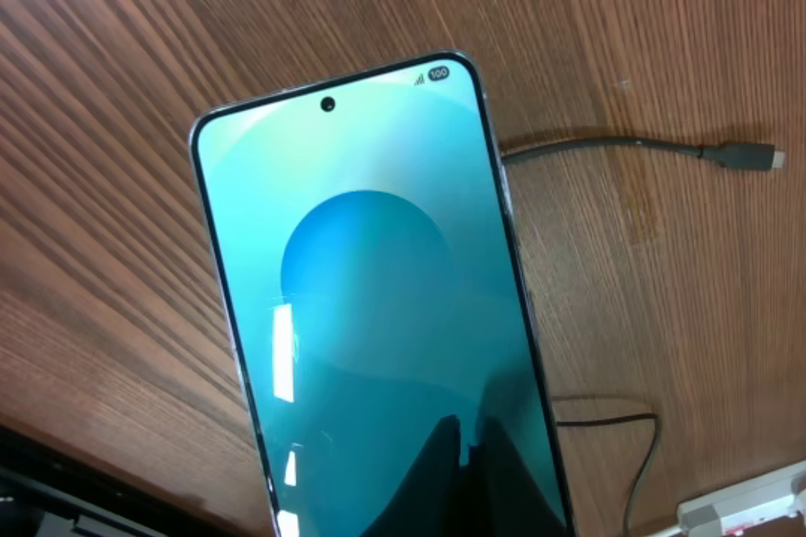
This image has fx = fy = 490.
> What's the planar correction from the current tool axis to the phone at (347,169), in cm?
left 2.0 and up 5.2
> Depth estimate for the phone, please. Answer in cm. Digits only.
7.9
